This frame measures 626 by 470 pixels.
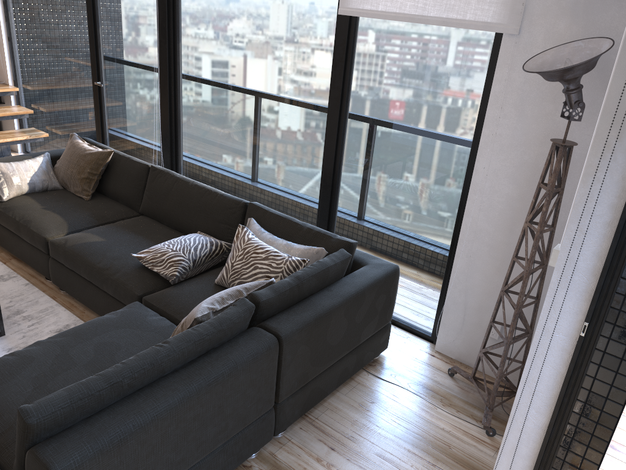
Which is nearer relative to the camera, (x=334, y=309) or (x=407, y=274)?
(x=334, y=309)

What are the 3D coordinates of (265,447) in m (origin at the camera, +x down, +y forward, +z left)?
(0.92, 2.45, 0.22)

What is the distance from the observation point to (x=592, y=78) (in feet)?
7.74

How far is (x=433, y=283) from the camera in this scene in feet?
10.7

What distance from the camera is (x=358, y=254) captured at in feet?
9.95

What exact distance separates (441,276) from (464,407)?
77cm

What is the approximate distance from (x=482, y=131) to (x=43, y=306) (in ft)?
8.97

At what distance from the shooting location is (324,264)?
2632 millimetres

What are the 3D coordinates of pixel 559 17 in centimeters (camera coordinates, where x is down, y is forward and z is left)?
(-99, 238, -108)

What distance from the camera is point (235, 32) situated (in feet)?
12.1

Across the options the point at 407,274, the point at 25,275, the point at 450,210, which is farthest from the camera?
the point at 25,275

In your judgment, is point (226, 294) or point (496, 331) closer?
point (226, 294)

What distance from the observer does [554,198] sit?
260 centimetres

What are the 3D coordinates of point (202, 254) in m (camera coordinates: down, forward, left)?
(0.07, 3.10, 0.63)

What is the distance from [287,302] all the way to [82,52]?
3698 millimetres

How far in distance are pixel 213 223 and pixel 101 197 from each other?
47.1 inches

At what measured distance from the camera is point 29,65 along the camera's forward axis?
5522 millimetres

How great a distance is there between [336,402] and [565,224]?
1.42 m

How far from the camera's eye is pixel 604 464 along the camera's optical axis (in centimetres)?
258

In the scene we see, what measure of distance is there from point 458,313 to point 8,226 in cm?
301

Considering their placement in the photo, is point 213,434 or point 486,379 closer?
point 213,434

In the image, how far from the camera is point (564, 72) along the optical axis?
2.06 metres

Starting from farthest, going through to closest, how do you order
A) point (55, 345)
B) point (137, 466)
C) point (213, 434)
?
point (55, 345), point (213, 434), point (137, 466)
